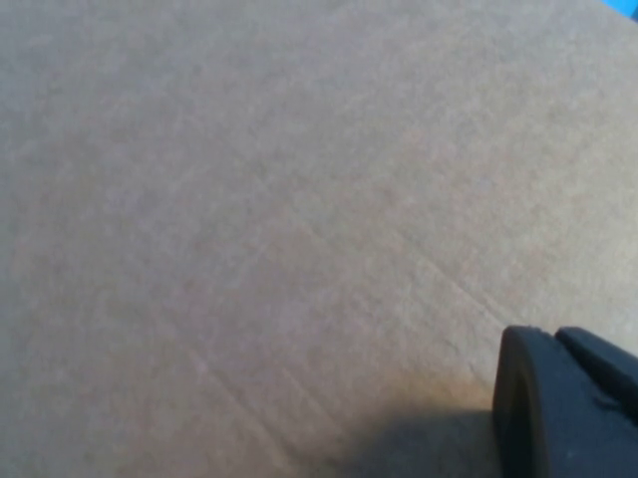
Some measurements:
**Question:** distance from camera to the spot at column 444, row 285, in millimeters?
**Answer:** 148

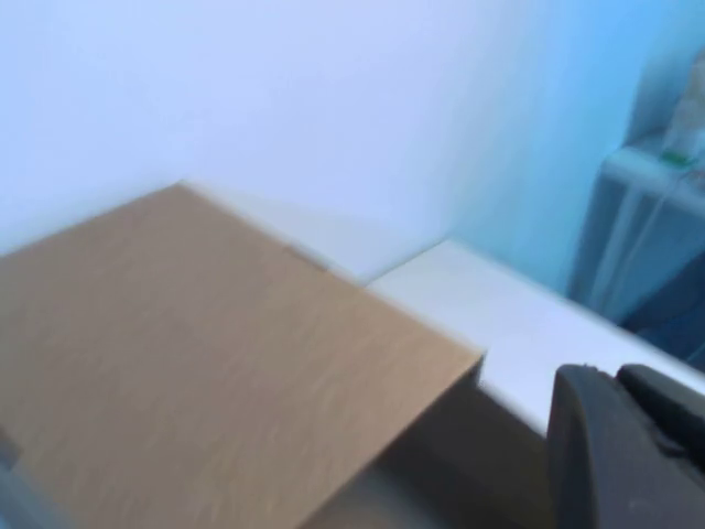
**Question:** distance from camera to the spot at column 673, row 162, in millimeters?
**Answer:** 1301

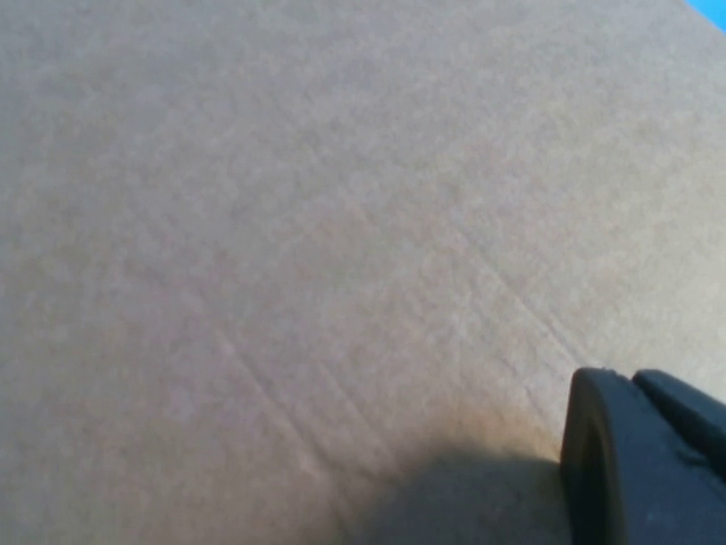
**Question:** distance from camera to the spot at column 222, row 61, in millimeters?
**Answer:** 164

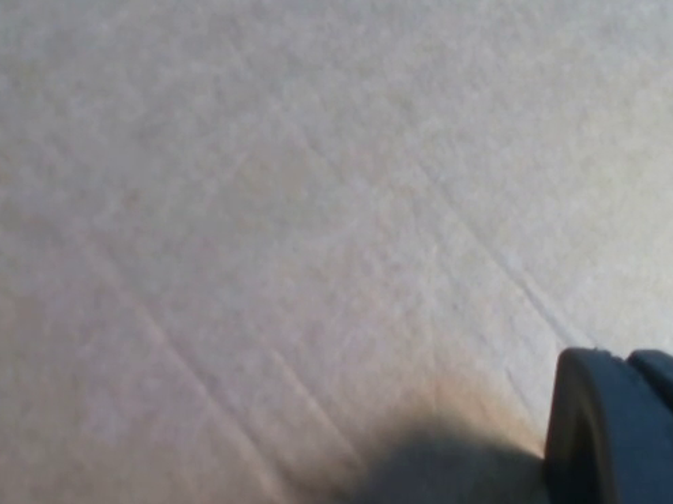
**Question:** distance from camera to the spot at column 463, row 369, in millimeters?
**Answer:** 124

